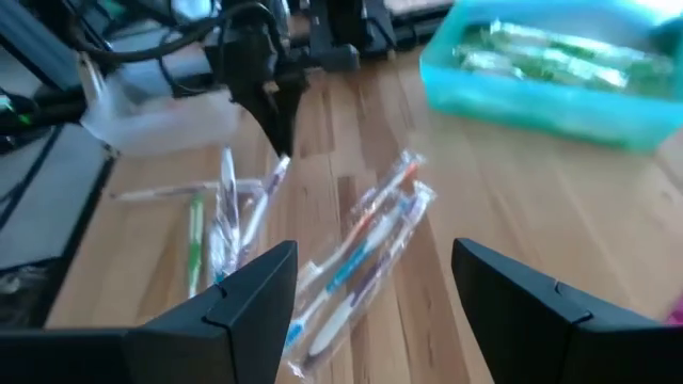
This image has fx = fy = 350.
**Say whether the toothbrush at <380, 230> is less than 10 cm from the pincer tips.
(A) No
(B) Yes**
A

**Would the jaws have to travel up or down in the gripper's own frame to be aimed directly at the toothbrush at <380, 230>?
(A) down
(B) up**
A

